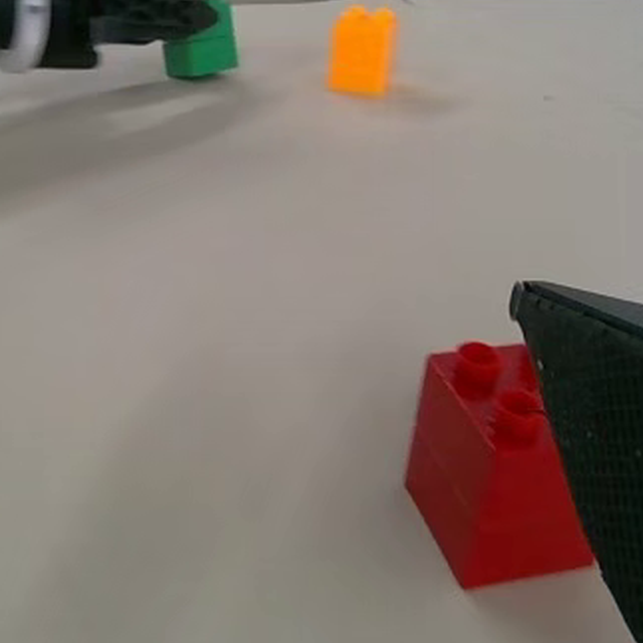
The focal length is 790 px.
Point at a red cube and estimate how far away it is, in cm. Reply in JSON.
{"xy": [502, 460], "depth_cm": 14.3}
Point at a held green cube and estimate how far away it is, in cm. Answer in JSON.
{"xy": [202, 44], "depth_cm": 44.2}
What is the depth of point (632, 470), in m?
0.08
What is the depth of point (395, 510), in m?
0.18
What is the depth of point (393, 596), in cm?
16.2
